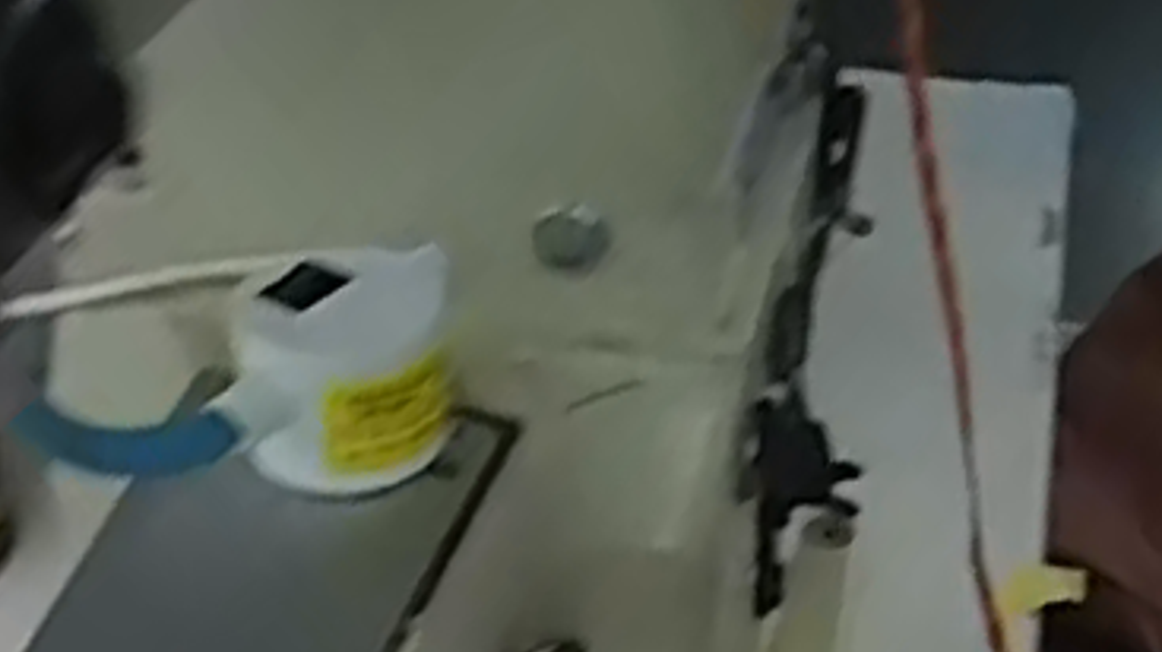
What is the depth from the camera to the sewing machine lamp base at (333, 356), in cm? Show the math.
Edge pixels: (334, 250), (334, 498)
True size parallel to the image plane ≈ 4.5 cm
Apparent size = 498 - 250 = 248 px
Focal length ≈ 1810 px
Depth = focal length * true size / apparent size = 1810 * 4.5 / 248 = 32.8 cm
